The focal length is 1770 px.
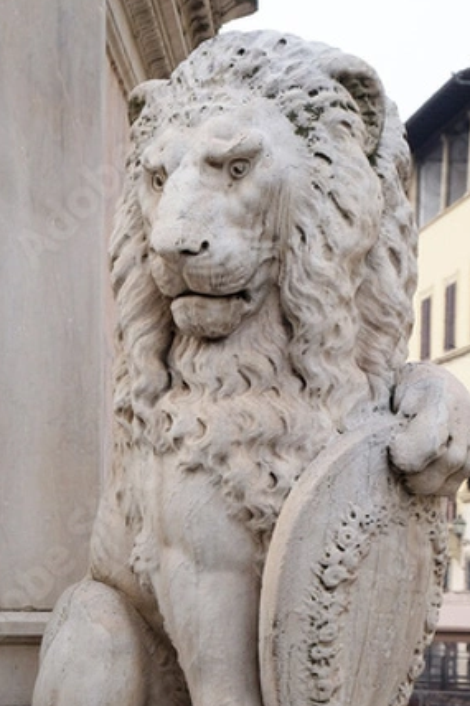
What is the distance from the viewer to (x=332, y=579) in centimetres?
321

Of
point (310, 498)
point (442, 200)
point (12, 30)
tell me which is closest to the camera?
point (310, 498)

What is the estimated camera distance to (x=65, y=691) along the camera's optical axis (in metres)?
3.41

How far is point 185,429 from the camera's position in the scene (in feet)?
10.8

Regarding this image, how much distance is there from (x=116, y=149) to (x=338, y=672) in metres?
2.41

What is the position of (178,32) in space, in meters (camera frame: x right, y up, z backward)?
(-0.19, 1.09, -6.05)

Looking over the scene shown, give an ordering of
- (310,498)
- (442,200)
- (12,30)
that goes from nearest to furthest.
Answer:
(310,498) < (12,30) < (442,200)

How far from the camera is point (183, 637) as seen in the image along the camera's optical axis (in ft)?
10.8

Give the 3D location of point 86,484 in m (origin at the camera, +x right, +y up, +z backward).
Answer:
(-0.34, -0.30, -4.06)

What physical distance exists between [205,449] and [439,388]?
17.6 inches

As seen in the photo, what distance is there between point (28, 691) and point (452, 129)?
3161 centimetres

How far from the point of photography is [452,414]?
324 centimetres

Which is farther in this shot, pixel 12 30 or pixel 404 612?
pixel 12 30

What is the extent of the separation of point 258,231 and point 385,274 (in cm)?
29

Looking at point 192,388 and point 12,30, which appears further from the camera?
point 12,30

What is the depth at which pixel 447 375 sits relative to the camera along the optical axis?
3359 mm

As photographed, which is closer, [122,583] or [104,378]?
[122,583]

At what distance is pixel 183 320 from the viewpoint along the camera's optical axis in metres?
3.33

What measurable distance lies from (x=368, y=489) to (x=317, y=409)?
0.18 metres

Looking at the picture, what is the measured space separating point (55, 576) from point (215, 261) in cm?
106

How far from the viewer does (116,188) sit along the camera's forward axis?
5.14 m

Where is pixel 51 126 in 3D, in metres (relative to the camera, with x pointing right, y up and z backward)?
(-0.42, 0.52, -4.10)

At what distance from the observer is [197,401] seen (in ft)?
10.9
